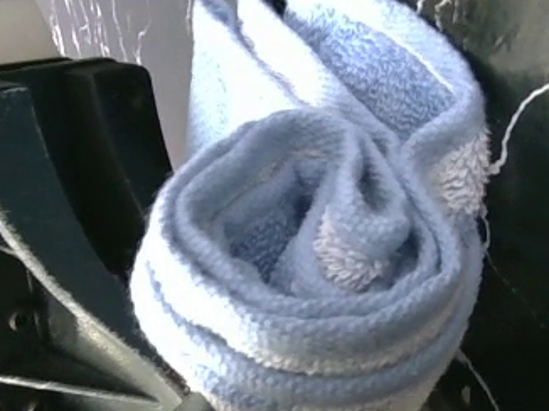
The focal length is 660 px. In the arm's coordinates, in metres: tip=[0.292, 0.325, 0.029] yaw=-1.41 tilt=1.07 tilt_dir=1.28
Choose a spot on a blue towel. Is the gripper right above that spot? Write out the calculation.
Blue towel: at (309, 270)
Where the gripper would land: (395, 355)
Gap right in the image ≈ 0.031 m, after correcting for the viewing angle (in raw pixels, the point is left of the landing spot)
Gap up in the image ≈ 0.045 m
Image right, in the arm's axes = (cos(yaw), sin(yaw)) = (cos(-1.41), sin(-1.41)) = (0.160, -0.987)
Image up, in the arm's axes = (-sin(yaw), cos(yaw)) = (0.987, 0.160)
Move = gap right × image right + gap up × image up = 0.031 × (0.160, -0.987) + 0.045 × (0.987, 0.160) = (0.049, -0.023) m
New position = tip + move = (0.292, 0.325) + (0.049, -0.023) = (0.341, 0.302) m
Length of the move = √(0.049² + (-0.023)²) = 0.054 m
Lined up (within 0.02 m)? 0.054 ≥ 0.02, so no
